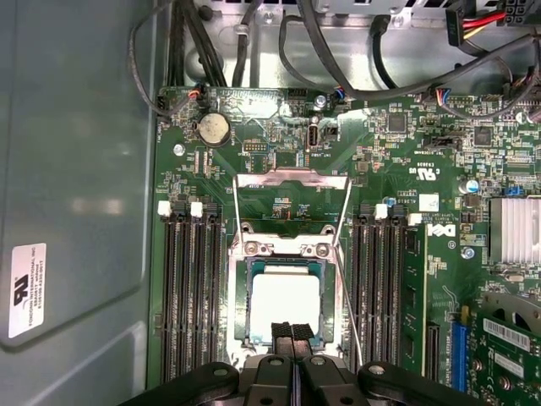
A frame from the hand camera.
**Determine the physical width of the coin battery. (Unit: cm) Round it. Tell me briefly.**
Roughly 2 centimeters.

**how far is it the coin battery at (213, 127) to the cpu cover at (292, 178)
(Unit: cm) Round it. Tell me briefly.**
Close to 6 centimeters.

